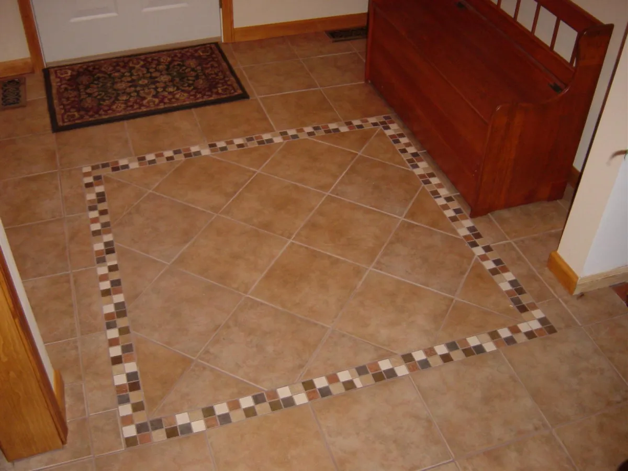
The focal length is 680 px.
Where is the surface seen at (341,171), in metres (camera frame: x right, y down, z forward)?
(0.13, -0.30, 3.17)

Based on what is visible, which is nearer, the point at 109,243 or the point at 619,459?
the point at 619,459

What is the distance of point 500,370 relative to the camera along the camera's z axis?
7.70ft

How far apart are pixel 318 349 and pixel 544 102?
131cm

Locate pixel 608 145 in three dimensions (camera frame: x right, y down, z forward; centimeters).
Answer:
(101, -31, 232)

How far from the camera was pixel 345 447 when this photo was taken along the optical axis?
2.13 metres

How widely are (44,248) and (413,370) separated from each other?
1.56 metres

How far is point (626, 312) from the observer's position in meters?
2.56

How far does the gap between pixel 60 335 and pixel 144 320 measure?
11.7 inches

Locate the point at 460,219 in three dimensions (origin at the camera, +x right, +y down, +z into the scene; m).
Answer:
(0.64, -0.07, 2.95)

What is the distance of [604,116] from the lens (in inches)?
91.6

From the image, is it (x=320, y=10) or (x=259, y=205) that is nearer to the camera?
(x=259, y=205)

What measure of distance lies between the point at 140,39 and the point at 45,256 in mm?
1769

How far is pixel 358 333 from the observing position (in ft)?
8.09

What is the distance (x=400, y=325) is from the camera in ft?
8.19

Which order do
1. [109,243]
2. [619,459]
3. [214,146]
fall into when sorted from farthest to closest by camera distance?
[214,146] → [109,243] → [619,459]

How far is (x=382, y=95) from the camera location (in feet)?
12.0

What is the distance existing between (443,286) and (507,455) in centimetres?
73

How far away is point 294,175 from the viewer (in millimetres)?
3146

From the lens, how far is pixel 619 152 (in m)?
2.27

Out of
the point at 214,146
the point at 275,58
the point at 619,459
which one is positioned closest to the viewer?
the point at 619,459

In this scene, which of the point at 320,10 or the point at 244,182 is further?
the point at 320,10

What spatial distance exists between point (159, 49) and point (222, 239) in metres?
1.74
